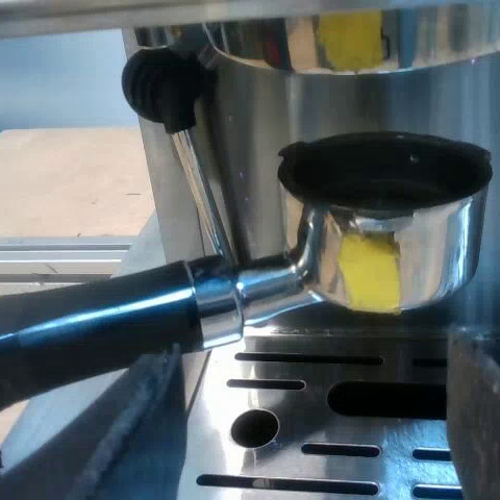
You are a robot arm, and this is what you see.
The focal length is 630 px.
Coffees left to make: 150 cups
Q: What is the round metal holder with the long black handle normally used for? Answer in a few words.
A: Holding ground coffee for espresso
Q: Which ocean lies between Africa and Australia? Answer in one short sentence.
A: The Indian Ocean lies between Africa and Australia.
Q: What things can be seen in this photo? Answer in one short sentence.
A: There is a shiny metal machine with a slotted metal tray, a round metal holder with a black handle, a black knob, and yellow patches.
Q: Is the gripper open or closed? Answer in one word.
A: Open
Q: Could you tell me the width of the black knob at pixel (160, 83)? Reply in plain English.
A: To grasp the black knob at pixel (160, 83), the gripper must open about 0.027 metres.
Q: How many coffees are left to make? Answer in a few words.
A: 150 cups
